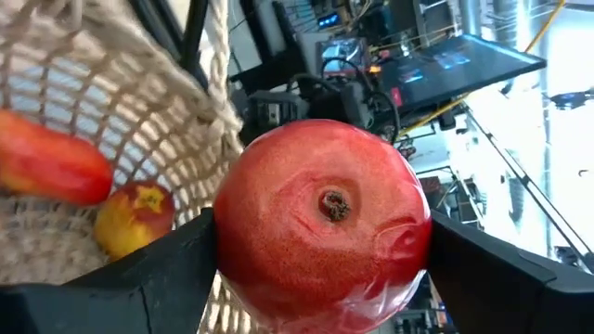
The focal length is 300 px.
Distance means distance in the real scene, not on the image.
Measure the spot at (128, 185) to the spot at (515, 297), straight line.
12.5 inches
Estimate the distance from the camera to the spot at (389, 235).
3.3 inches
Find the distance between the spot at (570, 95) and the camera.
139.5 inches
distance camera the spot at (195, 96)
8.3 inches
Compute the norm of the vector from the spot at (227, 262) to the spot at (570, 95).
191.5 inches
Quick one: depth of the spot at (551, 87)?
149.4 inches
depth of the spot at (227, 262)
3.6 inches
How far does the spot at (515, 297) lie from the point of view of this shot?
2.5 inches
